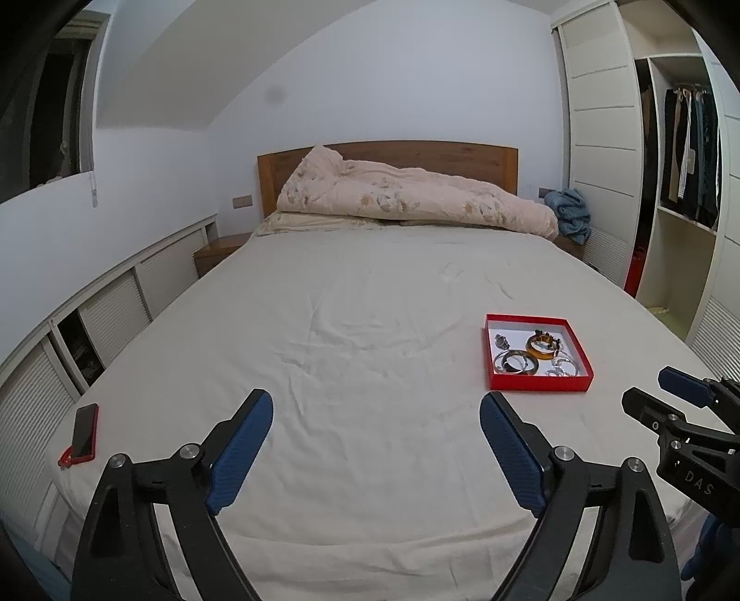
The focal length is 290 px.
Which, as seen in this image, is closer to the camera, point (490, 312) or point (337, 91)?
point (490, 312)

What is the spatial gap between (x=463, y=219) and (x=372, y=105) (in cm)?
101.1

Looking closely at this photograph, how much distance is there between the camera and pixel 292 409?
1.410ft

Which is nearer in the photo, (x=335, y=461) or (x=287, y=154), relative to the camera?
(x=335, y=461)

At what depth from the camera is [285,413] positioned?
423 mm

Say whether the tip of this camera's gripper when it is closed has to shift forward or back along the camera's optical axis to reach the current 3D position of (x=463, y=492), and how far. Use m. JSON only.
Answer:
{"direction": "forward", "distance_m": 0.163}

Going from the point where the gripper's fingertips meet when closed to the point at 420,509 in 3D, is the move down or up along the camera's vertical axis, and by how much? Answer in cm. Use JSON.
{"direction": "down", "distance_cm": 19.7}

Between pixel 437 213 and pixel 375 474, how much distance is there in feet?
4.440

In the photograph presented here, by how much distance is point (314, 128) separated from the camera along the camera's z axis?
1.596m

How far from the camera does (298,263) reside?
1048 millimetres

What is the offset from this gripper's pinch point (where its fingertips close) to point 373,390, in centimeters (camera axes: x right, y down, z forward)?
(-0.2, 9.3, 33.6)

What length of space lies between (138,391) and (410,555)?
0.600 metres

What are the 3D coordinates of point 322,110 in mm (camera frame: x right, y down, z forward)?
(-358, -1374, 1529)

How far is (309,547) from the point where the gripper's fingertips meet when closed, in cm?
26.1

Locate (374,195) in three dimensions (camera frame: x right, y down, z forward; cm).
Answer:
(-0.3, -64.1, 143.5)

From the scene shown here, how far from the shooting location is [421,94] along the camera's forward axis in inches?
57.44

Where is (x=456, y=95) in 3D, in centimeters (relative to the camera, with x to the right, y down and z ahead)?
(54.4, -147.2, 144.0)

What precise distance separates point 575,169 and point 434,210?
1.268 meters

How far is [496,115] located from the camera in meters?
1.480

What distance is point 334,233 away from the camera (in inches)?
56.73

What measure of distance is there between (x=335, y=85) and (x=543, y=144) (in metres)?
1.537

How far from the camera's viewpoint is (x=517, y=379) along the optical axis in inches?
16.82

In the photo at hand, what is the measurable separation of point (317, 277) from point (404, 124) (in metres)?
1.368

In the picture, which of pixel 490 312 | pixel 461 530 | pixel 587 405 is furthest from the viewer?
pixel 490 312

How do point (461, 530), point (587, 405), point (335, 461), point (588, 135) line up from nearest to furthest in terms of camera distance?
point (461, 530), point (335, 461), point (587, 405), point (588, 135)

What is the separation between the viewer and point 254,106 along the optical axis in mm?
1485

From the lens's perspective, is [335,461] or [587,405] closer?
[335,461]
